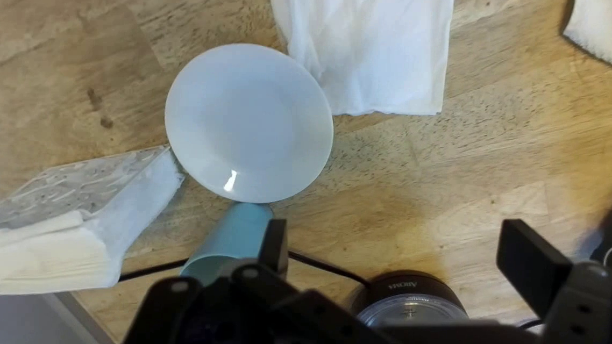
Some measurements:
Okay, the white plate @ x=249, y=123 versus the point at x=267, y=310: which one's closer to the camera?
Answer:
The point at x=267, y=310.
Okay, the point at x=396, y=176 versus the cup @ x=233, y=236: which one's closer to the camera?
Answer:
The cup @ x=233, y=236.
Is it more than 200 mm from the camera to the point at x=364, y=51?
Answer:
Yes.
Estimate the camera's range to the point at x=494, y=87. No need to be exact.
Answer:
378 mm.
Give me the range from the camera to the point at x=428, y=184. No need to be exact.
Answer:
431 mm.
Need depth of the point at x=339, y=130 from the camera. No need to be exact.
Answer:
410 mm.
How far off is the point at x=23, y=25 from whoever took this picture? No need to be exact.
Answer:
382 mm.
